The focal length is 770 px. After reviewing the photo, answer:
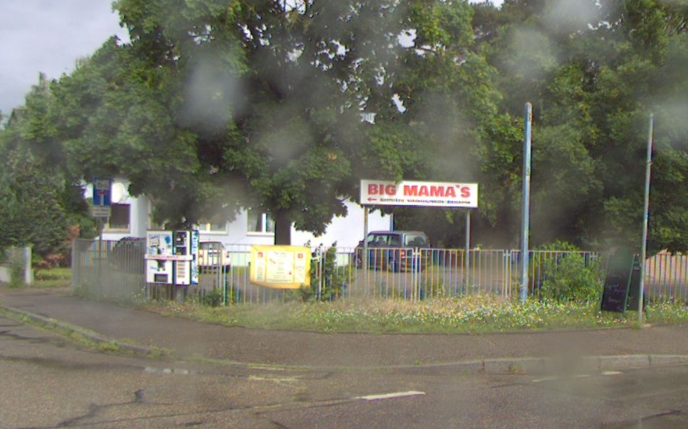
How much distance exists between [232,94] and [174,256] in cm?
351

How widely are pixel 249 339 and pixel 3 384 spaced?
3622mm

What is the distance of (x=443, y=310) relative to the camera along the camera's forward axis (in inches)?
512

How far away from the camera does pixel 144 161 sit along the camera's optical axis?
14.2 metres

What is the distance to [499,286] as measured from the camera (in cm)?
1609

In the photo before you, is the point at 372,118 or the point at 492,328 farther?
the point at 372,118

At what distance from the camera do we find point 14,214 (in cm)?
2491

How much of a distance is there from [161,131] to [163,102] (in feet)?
4.67

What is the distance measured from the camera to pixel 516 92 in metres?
17.9

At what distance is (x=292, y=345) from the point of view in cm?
1070

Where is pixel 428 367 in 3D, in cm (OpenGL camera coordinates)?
(106, -184, -953)

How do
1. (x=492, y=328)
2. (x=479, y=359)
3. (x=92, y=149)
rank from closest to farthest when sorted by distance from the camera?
1. (x=479, y=359)
2. (x=492, y=328)
3. (x=92, y=149)

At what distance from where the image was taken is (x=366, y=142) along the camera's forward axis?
50.5 feet

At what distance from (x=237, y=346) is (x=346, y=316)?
2.51 meters

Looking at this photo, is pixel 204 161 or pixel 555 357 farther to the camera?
pixel 204 161

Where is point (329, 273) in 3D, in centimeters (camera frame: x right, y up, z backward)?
(-29, -116, -1573)

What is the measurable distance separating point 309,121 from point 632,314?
305 inches

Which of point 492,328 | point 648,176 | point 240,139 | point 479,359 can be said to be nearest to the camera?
point 479,359

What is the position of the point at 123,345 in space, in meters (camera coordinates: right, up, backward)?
(-3.09, -1.77, -10.92)

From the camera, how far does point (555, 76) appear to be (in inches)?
684

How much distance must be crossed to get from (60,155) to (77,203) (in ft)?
9.91

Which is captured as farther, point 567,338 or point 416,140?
point 416,140

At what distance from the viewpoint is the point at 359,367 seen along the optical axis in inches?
374
